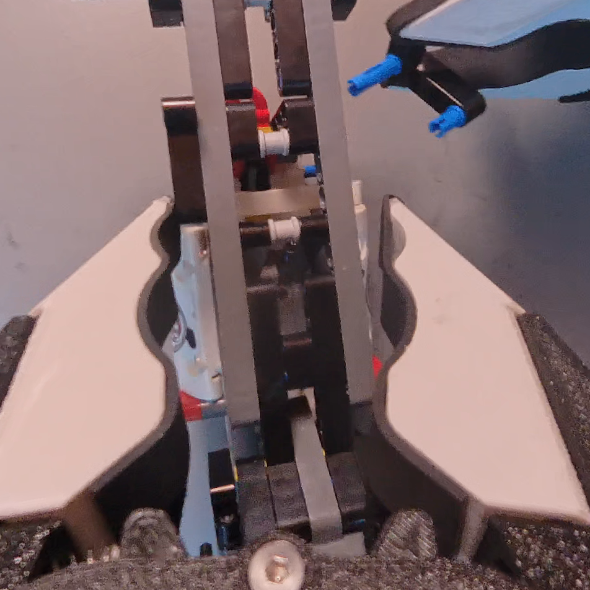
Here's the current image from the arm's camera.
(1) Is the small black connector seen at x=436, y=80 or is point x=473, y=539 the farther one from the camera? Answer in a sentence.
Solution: As for the small black connector seen at x=436, y=80 and point x=473, y=539, the farther away is the small black connector seen at x=436, y=80.
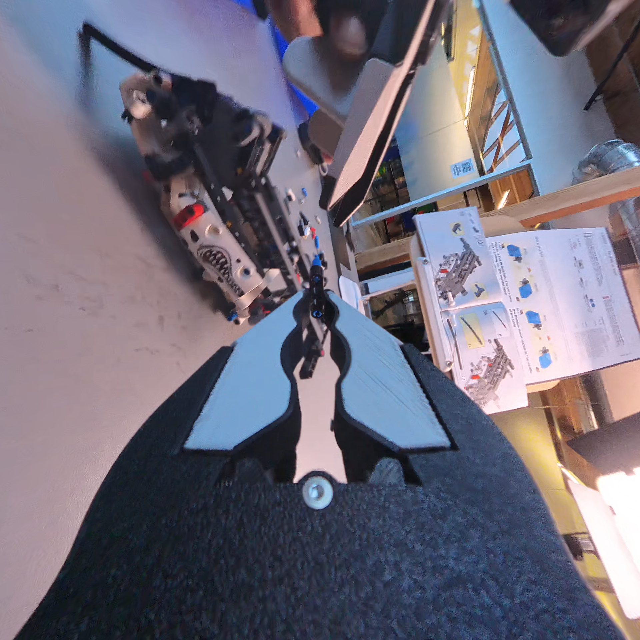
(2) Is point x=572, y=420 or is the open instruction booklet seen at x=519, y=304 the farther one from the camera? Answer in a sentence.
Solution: As for point x=572, y=420 and the open instruction booklet seen at x=519, y=304, the farther away is point x=572, y=420.
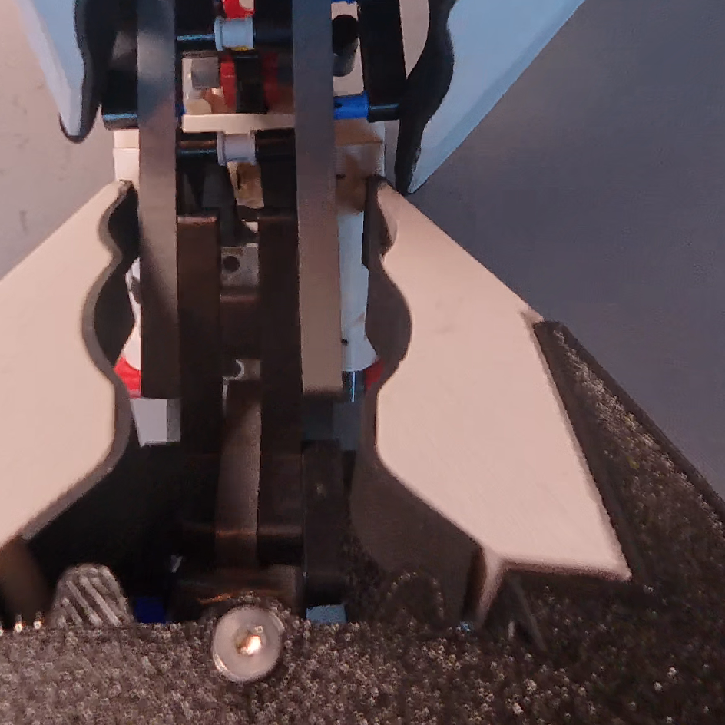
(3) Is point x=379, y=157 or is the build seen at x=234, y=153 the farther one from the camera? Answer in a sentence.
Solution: As for point x=379, y=157 and the build seen at x=234, y=153, the farther away is point x=379, y=157.
